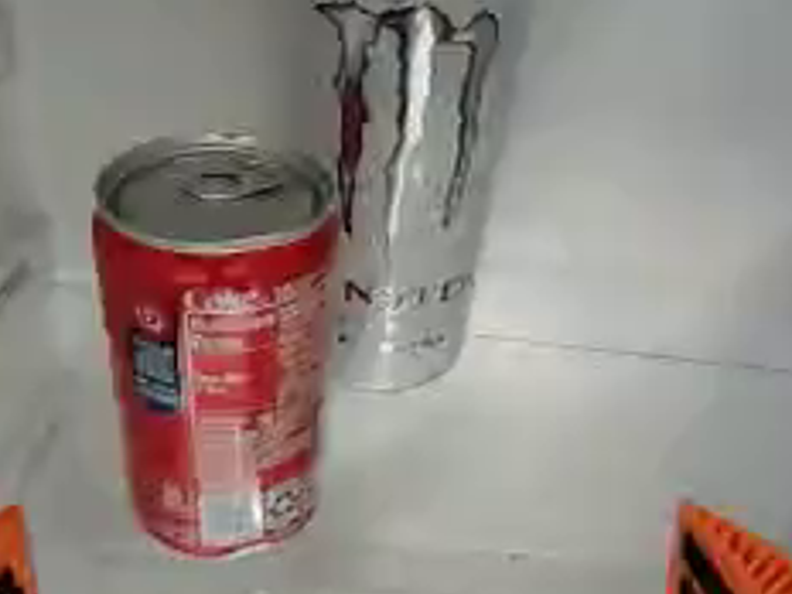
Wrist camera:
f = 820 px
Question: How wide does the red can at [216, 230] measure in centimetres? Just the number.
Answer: 4.9

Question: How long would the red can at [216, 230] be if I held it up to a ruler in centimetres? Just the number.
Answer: 10.9

